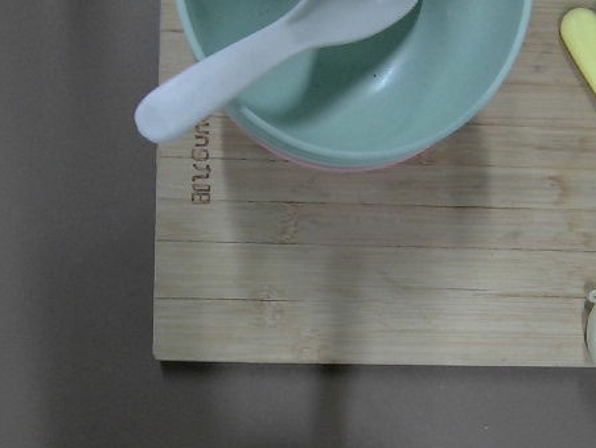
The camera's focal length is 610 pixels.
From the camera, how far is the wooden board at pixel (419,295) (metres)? About 0.325 metres
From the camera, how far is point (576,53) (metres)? About 0.323 metres
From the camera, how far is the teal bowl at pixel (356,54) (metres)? About 0.275 metres
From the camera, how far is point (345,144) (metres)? About 0.252 metres
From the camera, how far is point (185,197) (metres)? About 0.334 metres
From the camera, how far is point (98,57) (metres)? About 0.355 metres
